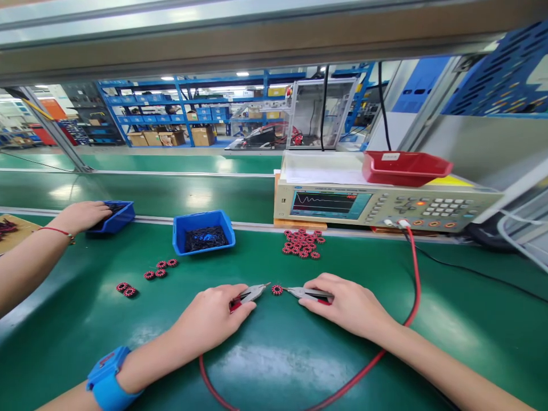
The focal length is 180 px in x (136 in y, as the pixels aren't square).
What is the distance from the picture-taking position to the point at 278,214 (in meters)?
0.461

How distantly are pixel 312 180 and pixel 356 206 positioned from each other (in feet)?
0.410

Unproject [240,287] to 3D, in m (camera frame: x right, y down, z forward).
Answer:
(-0.051, 0.163, 0.259)

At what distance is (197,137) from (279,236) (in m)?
4.623

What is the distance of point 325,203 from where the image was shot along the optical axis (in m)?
0.437

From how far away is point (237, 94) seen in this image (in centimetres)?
565.4

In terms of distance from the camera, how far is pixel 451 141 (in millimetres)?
631

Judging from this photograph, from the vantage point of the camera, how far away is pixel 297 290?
0.302 meters

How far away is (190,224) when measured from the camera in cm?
40.7

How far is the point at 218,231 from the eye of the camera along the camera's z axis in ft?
1.428

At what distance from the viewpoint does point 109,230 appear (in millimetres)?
373

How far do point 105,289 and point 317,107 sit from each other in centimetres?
188.8

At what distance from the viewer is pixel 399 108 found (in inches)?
34.77

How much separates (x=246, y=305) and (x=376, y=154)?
0.498 m

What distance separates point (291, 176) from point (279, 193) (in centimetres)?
6.3

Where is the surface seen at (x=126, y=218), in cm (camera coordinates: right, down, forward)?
(-41.1, 4.7, 43.9)

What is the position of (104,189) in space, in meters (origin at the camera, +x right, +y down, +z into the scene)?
(-1.003, -0.127, 0.917)

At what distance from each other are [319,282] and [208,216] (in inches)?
11.62
